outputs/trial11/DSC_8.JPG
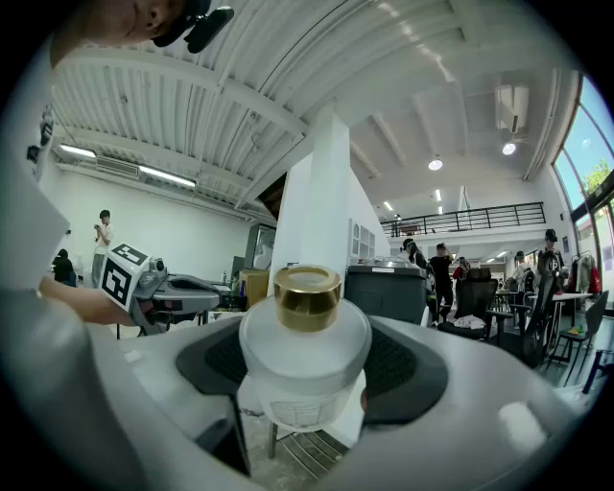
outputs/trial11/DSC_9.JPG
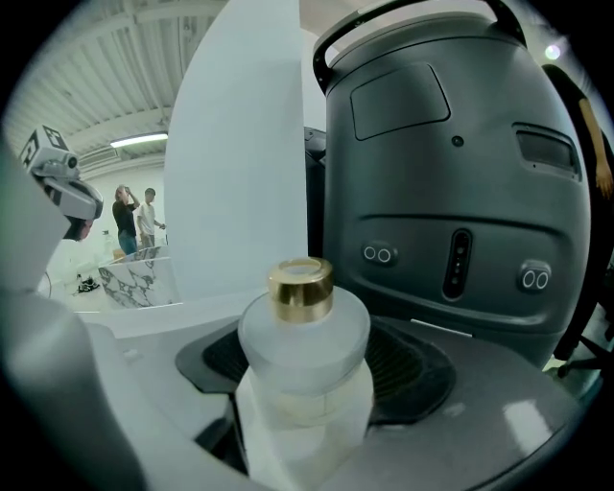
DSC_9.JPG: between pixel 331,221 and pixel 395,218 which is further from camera pixel 331,221
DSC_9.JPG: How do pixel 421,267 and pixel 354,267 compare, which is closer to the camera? pixel 421,267
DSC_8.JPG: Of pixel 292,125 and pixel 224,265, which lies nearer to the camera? pixel 292,125
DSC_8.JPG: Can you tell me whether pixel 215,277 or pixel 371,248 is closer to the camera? pixel 371,248
